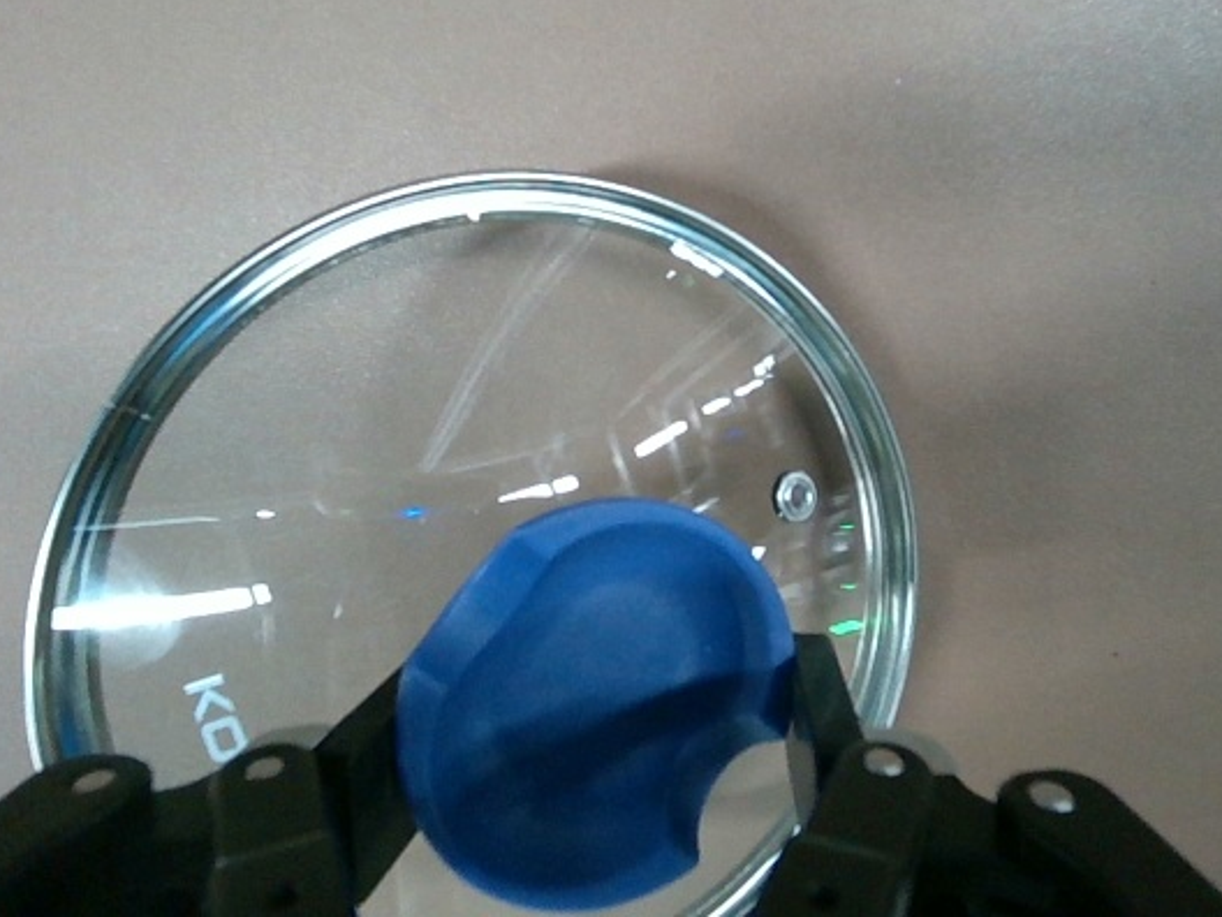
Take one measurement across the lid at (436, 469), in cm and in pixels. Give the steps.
Real size ~ 17.1 cm
Edges: (56, 502), (893, 431)
Size in the image = sqrt((893 - 56)**2 + (502 - 431)**2) = 840 px
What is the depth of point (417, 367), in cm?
21.4
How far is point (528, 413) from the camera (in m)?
0.215
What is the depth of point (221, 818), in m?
0.098
